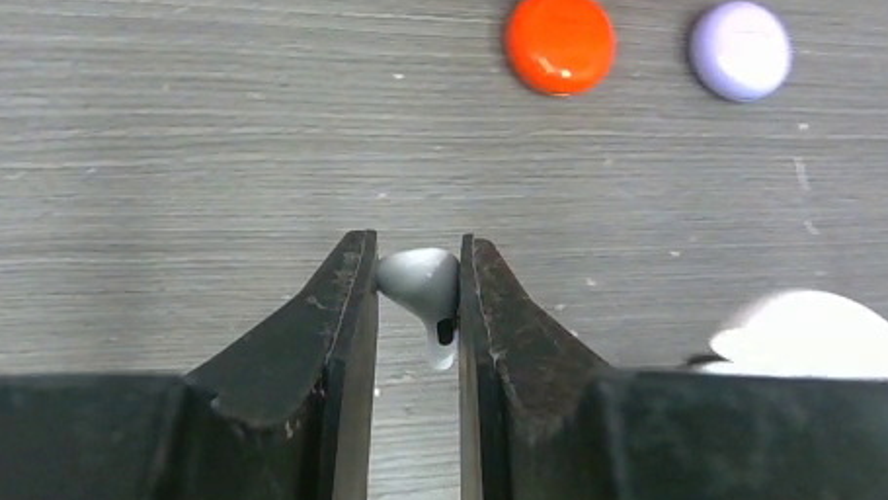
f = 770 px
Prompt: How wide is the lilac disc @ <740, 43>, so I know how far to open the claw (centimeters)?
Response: I'd say 4.8 cm.

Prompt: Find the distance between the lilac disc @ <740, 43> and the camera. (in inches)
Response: Its depth is about 14.0 in.

